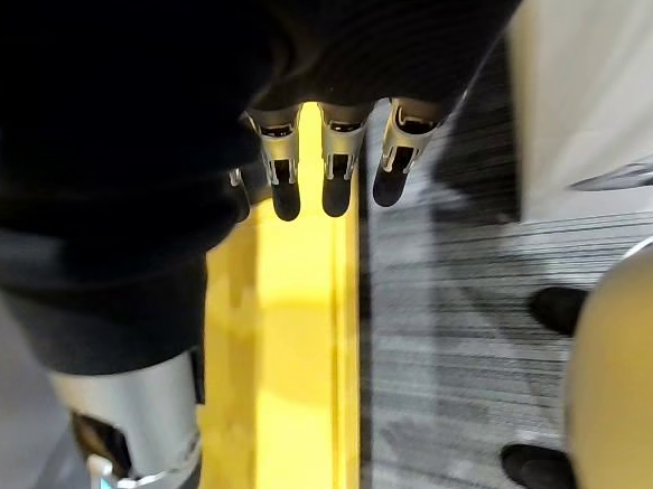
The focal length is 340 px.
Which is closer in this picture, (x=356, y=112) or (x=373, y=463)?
(x=356, y=112)

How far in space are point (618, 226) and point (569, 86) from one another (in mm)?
398

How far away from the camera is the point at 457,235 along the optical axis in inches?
21.86

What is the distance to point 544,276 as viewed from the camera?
49.3cm

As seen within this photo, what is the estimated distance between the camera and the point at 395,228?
606 mm

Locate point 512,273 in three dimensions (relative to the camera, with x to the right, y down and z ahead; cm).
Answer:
(27.8, 4.5, 51.3)

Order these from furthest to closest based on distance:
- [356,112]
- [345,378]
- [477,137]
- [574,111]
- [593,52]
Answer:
[477,137]
[345,378]
[574,111]
[593,52]
[356,112]

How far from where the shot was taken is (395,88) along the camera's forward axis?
0.071m

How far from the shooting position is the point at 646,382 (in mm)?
155

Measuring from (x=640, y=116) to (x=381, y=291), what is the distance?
45.0 cm

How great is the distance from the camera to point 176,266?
51mm

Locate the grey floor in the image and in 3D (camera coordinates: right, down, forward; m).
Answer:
(449,356), at (0.199, 0.183, 0.544)

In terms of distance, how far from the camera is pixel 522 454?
47.9 cm

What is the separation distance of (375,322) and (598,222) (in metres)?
0.357

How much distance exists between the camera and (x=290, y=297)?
441mm

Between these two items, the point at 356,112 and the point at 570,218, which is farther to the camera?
the point at 570,218

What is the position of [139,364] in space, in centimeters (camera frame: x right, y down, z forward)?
(-3.2, 2.0, 5.5)
